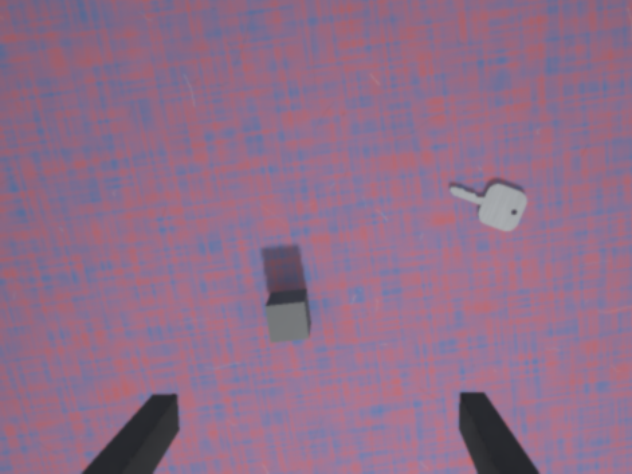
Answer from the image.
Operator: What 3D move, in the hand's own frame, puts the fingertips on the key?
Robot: Right by 109 millimeters, then up by 57 millimeters, then forward by 146 millimeters
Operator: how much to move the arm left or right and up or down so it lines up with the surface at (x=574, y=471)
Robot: Right by 182 millimeters, then down by 145 millimeters
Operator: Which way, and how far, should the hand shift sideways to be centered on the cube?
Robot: Left by 26 millimeters
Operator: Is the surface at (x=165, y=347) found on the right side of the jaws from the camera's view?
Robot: Nope
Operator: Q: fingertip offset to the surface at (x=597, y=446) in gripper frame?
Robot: Right by 197 millimeters, then down by 124 millimeters, then forward by 161 millimeters
